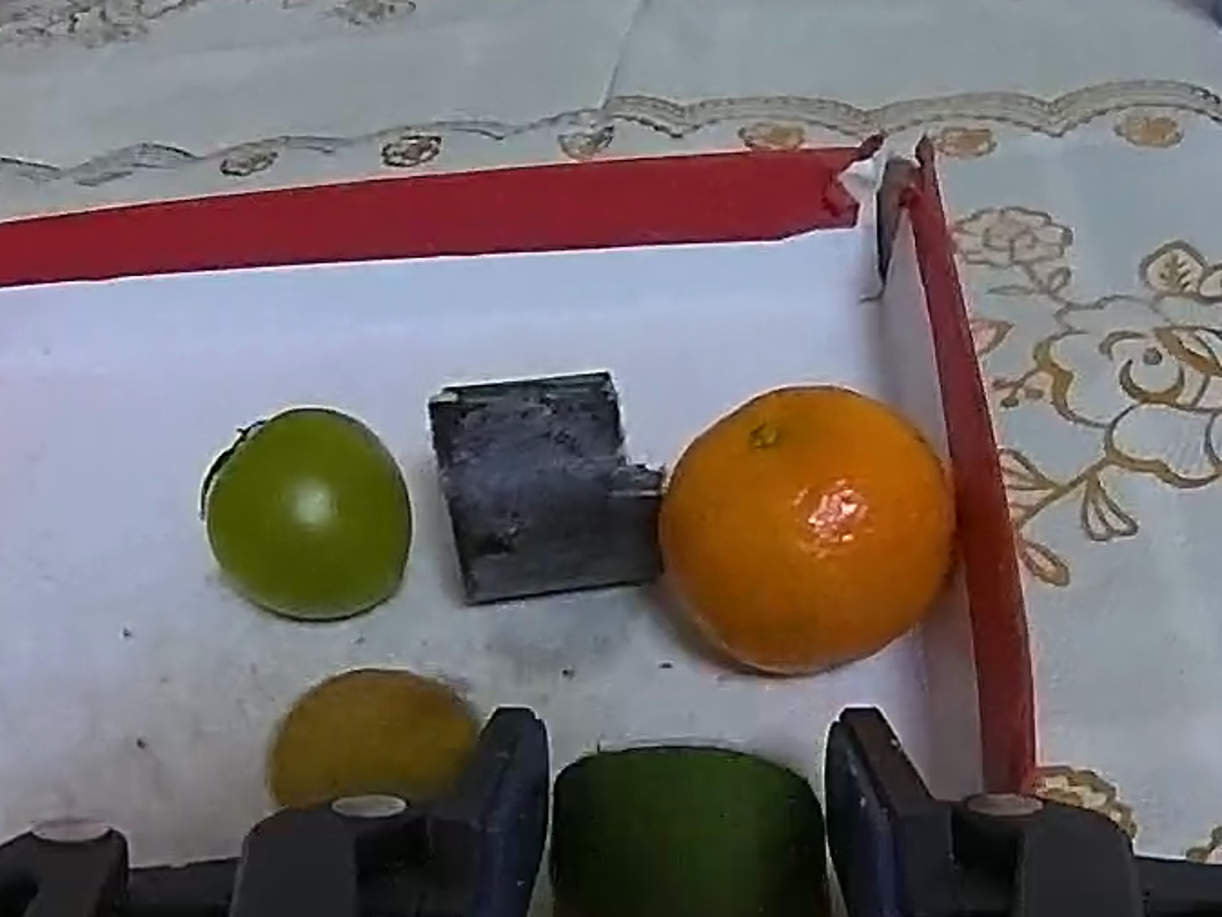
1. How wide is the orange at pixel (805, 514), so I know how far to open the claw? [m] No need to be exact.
0.04 meters
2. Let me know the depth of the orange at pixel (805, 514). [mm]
191 millimeters
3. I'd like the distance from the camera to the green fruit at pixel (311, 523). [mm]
215 millimeters
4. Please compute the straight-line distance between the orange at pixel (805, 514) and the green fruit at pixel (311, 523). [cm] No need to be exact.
8 centimeters
